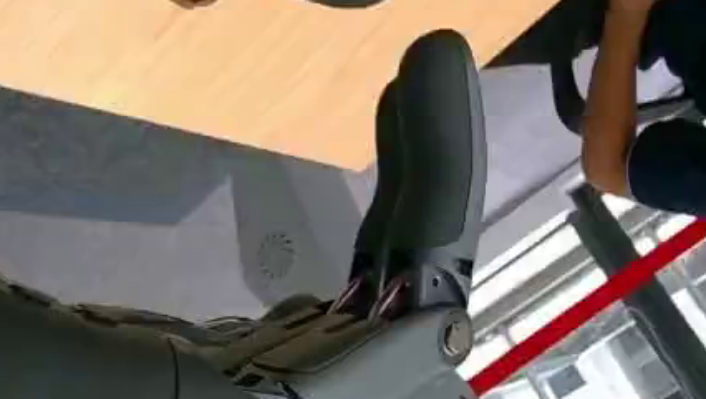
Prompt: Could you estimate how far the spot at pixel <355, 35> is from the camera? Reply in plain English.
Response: I'd say 1.7 feet.

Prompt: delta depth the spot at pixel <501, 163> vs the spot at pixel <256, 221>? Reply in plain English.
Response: I'd say 4.0 feet.

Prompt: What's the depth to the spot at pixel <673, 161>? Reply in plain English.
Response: It's roughly 2.5 feet from the lens.

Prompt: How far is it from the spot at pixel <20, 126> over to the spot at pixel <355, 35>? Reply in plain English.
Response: Close to 4.6 feet.

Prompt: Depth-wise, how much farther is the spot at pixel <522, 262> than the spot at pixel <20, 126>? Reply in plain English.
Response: 5.9 feet.

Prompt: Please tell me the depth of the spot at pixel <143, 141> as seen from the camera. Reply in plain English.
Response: Looks like 6.3 feet.

